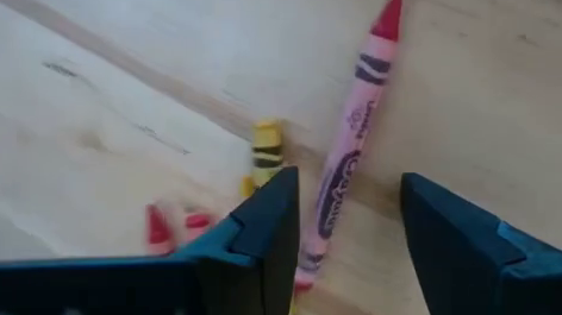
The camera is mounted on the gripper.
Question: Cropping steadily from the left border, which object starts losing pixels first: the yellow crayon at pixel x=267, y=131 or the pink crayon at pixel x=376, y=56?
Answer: The yellow crayon.

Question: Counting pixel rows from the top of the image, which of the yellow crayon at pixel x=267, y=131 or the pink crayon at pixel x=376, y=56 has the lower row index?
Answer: The pink crayon.

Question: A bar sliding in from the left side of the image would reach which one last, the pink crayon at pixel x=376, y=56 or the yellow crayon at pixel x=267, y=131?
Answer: The pink crayon.

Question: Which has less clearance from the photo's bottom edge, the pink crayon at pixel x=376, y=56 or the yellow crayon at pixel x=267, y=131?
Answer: The yellow crayon.

